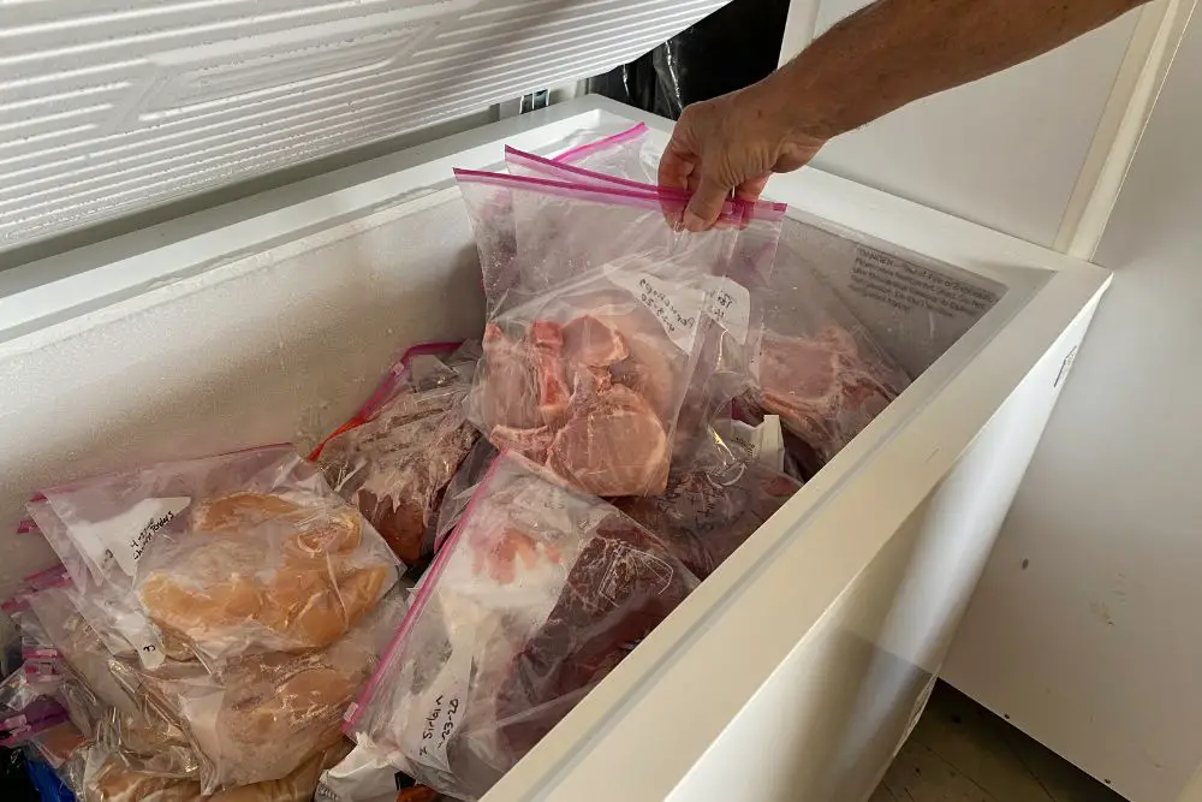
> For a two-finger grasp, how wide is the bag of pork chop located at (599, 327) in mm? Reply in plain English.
About 242 millimetres across.
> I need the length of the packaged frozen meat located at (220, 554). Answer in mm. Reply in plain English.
It comes to about 263 millimetres.
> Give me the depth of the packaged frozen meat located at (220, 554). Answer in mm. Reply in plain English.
I'd say 868 millimetres.
